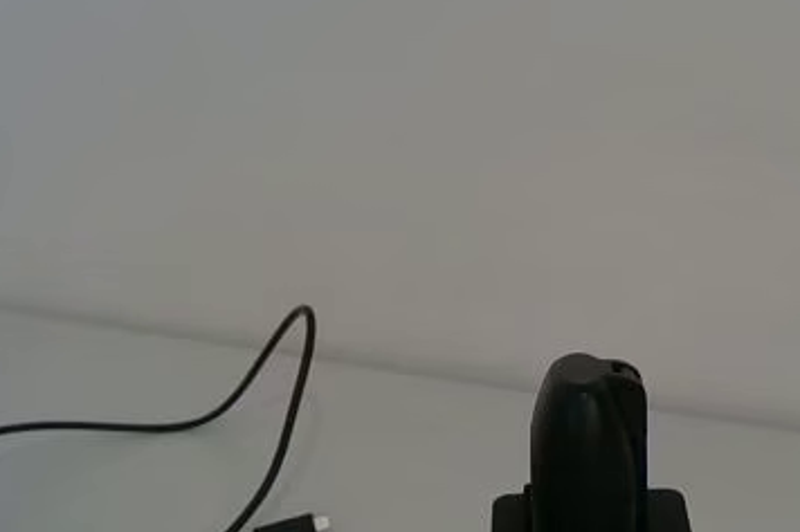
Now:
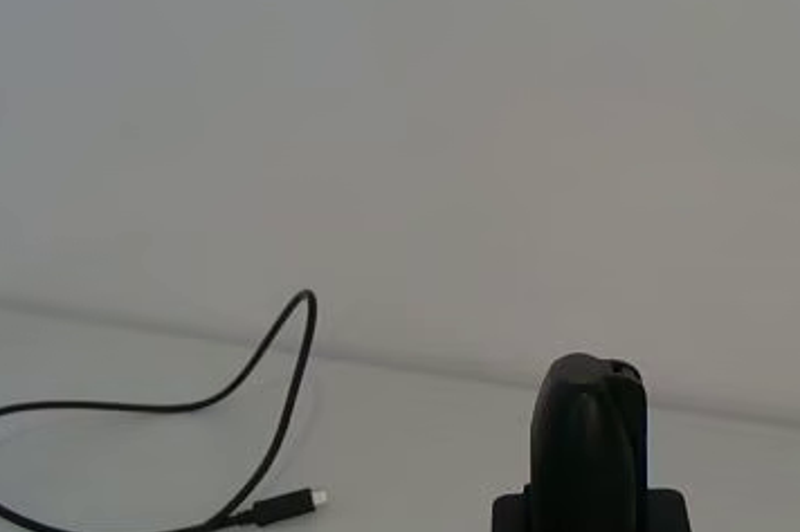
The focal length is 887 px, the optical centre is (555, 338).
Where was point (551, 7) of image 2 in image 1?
[543, 11]
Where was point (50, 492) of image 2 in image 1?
[43, 521]
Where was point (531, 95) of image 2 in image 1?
[524, 100]
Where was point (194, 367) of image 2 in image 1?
[188, 385]
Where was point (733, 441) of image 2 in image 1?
[740, 448]
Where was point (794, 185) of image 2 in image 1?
[795, 186]
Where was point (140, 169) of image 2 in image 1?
[128, 185]
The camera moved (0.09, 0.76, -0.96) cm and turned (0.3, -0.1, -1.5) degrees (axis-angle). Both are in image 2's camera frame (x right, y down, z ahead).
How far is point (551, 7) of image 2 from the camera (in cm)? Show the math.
Same point in image 1: (543, 11)
Lens distortion: small
Without the rotation = (543, 11) rotated by (-0.3, 0.1, 1.5) degrees = (553, 16)
Disparity in y = 16 - 7 = 9 px, too small to triangulate
Depth ≈ 46.5 cm
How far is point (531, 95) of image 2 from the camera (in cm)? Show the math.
Same point in image 1: (524, 100)
Lens distortion: small
Without the rotation = (524, 100) rotated by (-0.3, 0.1, 1.5) degrees = (532, 104)
Disparity in y = 104 - 95 = 9 px, too small to triangulate
Depth ≈ 48.9 cm
